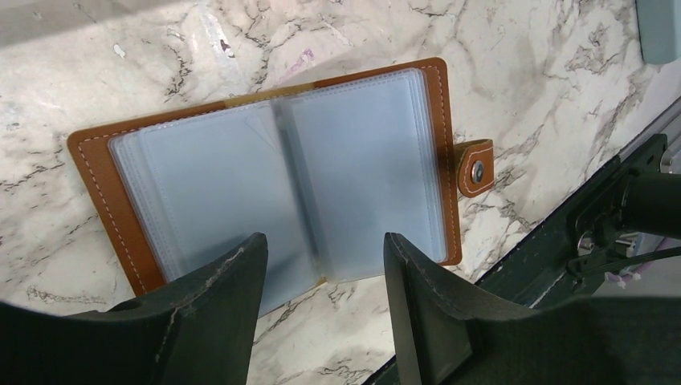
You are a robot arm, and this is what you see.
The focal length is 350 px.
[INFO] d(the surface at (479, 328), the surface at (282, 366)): 165 mm.
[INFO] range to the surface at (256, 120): 147 mm.
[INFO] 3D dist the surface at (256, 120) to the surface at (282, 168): 24 mm.
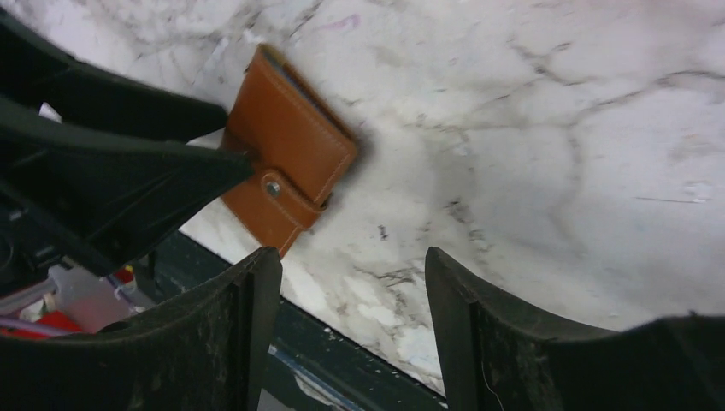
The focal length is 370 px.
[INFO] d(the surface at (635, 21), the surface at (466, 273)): 96 mm.
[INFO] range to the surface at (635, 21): 116 mm.
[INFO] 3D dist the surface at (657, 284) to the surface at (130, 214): 227 mm.
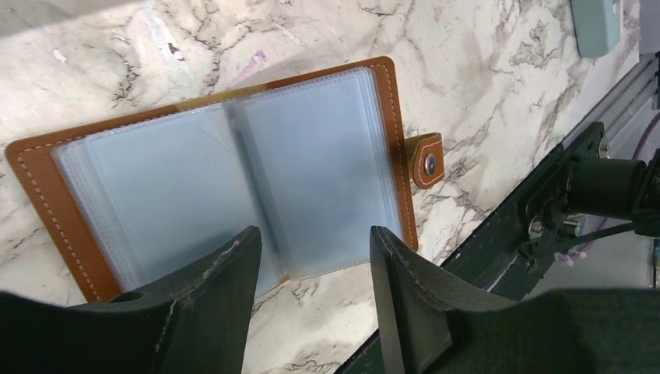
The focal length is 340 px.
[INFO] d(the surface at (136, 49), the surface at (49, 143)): 48 mm.
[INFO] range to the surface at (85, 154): 117 mm.
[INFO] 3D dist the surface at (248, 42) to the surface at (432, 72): 134 mm.
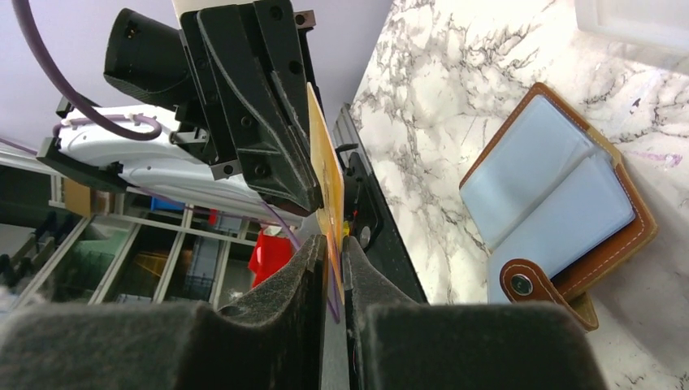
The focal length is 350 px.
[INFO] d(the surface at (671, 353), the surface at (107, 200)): 2784 mm.
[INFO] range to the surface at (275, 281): 93 mm.
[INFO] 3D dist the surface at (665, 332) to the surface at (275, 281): 172 mm.
